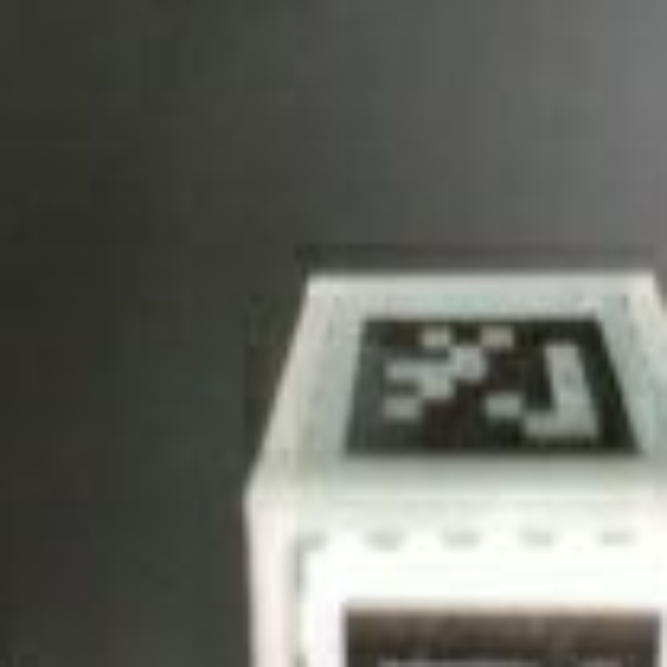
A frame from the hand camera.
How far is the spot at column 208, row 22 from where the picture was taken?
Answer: About 21.4 centimetres from the camera.
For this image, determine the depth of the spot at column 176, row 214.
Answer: The camera is 22.1 centimetres from the spot at column 176, row 214.
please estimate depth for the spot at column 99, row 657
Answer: It's about 23.7 centimetres away.
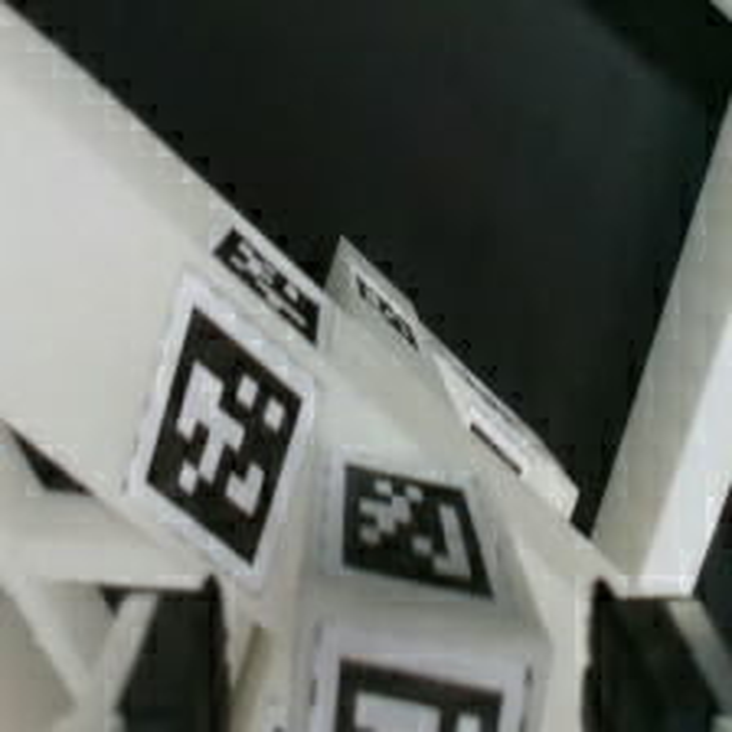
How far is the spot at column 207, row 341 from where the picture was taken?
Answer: About 9.2 centimetres from the camera.
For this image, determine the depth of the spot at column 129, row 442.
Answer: The camera is 9.4 centimetres from the spot at column 129, row 442.
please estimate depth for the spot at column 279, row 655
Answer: It's about 10.6 centimetres away.
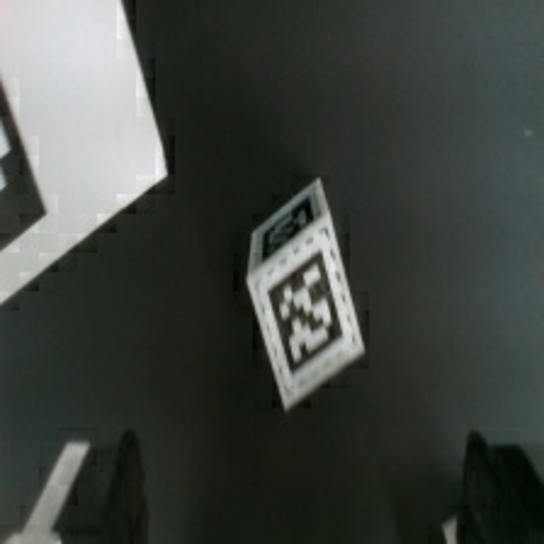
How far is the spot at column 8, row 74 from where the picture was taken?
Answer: About 14.5 centimetres from the camera.
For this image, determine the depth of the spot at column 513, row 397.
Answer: The camera is 16.8 centimetres from the spot at column 513, row 397.
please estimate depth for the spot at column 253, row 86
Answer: It's about 14.6 centimetres away.
